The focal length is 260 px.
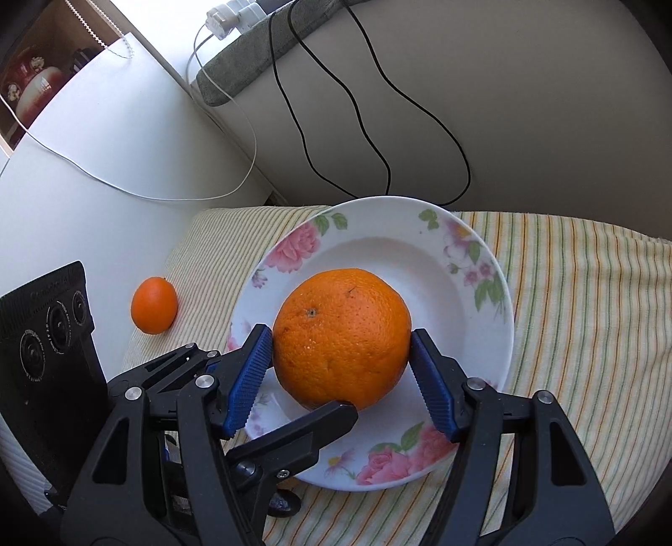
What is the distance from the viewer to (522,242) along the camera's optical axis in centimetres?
13.7

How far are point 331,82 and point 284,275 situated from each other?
23.1cm

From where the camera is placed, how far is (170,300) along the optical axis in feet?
0.908

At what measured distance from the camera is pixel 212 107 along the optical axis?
1.166 ft

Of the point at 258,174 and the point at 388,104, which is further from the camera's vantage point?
the point at 258,174

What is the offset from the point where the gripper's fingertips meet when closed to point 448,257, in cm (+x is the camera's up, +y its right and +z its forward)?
(4.1, 6.1, 0.6)

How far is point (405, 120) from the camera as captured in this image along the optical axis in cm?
26.9

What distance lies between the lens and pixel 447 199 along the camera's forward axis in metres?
0.368

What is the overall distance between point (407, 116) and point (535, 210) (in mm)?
232

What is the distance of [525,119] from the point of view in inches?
7.57

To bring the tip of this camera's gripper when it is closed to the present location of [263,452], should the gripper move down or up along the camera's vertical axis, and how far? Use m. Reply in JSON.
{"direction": "down", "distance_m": 0.023}

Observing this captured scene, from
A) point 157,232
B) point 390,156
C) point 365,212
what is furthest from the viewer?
point 157,232

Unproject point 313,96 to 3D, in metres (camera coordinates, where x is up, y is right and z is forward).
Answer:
(0.213, -0.031, 0.277)

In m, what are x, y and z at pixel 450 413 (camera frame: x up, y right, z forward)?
(-0.043, 0.033, 0.061)

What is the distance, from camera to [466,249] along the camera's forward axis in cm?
12.6

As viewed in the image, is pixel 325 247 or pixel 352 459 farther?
pixel 325 247

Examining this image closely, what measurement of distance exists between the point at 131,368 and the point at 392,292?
1.414 feet

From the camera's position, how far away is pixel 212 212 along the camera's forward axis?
1.235ft

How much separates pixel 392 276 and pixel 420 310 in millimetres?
30

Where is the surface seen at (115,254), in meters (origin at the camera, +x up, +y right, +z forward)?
(0.018, -0.373, 0.313)

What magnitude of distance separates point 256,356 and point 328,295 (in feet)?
0.129

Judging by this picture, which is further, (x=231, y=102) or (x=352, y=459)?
(x=231, y=102)

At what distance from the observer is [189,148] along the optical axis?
0.392m

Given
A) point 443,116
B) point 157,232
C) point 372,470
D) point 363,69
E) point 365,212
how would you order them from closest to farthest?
1. point 372,470
2. point 365,212
3. point 363,69
4. point 443,116
5. point 157,232

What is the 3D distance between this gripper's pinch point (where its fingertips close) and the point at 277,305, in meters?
0.072

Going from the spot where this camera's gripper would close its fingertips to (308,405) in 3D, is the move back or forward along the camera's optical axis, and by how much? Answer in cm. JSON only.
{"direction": "back", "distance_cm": 3.1}

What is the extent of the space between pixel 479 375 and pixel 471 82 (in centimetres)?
26.7
